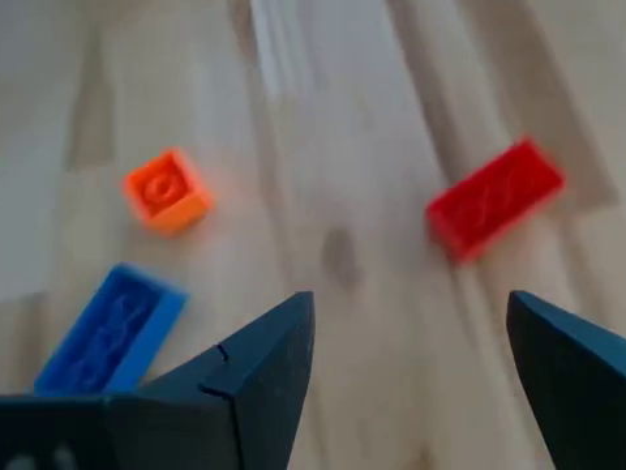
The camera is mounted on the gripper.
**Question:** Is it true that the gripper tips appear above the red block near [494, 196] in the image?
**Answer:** no

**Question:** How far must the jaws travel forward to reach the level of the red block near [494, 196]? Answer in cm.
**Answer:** approximately 10.3 cm

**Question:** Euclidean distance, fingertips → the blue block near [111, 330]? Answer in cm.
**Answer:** approximately 15.7 cm

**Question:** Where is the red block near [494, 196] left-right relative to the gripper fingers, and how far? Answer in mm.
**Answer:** right by 47 mm

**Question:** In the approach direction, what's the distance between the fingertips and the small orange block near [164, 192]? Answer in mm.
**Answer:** approximately 116 mm

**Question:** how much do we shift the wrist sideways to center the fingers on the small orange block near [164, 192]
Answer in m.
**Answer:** left by 0.121 m

